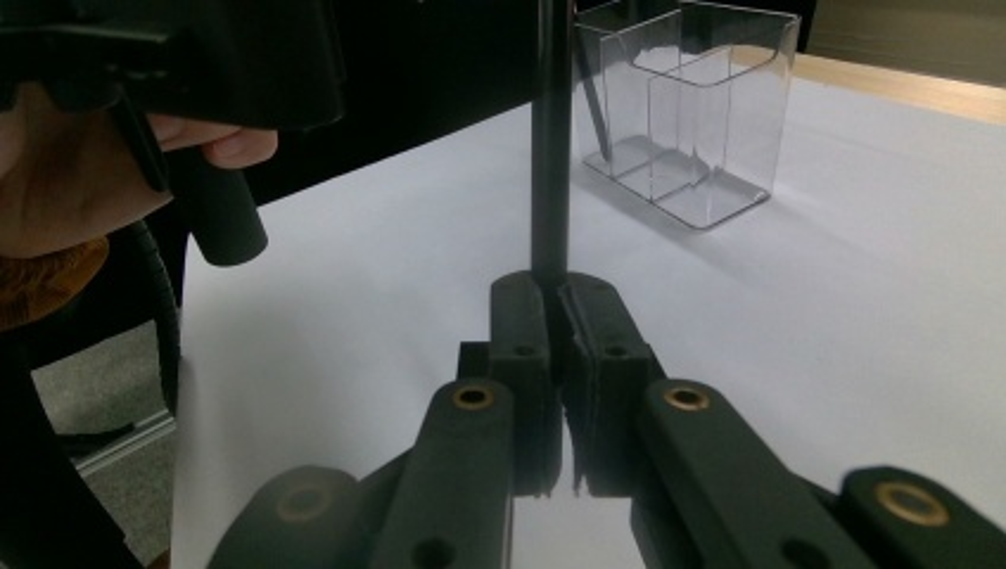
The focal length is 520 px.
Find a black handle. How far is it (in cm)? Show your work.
Pixel: (212, 193)
Edges: (187, 217), (247, 187)
Size in pixels = √((247 − 187)² + (217 − 187)²) = 67 px
True size ≈ 2.3 cm
Depth = focal length × true size / size in pixels = 520 × 2.3 / 67 = 17.9 cm
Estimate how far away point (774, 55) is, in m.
0.249
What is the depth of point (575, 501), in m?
0.191
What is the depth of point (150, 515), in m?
1.086
